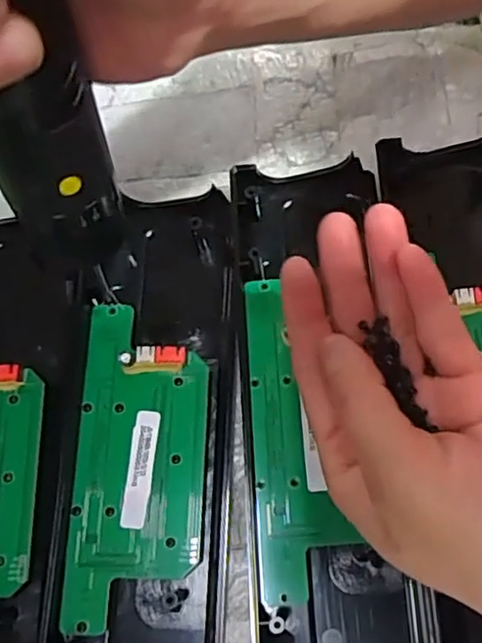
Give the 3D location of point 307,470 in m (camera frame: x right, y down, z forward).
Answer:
(0.028, 0.063, 0.249)

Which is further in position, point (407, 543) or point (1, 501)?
point (1, 501)

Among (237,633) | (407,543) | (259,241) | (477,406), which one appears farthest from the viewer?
(259,241)

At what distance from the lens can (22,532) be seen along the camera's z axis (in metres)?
0.25

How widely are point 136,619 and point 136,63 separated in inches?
7.96

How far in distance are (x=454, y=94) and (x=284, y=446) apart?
201 mm

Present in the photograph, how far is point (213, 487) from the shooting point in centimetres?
26.0

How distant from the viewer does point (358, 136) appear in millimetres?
316

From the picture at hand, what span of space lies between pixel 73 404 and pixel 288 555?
0.371ft

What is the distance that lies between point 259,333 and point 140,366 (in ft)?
0.18

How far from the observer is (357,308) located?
0.21 metres

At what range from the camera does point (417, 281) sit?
20.2 centimetres

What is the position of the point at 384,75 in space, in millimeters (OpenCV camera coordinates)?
(74, -125, 325)

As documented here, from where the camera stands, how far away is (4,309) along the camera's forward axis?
11.56 inches

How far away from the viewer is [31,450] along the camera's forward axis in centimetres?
26.3

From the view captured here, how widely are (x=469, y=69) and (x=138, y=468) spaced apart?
25.9cm

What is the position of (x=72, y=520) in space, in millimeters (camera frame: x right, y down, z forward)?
(-70, 83, 250)

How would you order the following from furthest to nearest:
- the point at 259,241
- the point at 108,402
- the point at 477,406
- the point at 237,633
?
1. the point at 259,241
2. the point at 108,402
3. the point at 237,633
4. the point at 477,406

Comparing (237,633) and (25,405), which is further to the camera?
(25,405)

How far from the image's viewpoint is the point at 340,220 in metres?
0.21

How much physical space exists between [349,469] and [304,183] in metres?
0.16

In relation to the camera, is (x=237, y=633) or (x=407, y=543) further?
(x=237, y=633)

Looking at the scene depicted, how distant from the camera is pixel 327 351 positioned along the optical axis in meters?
0.20
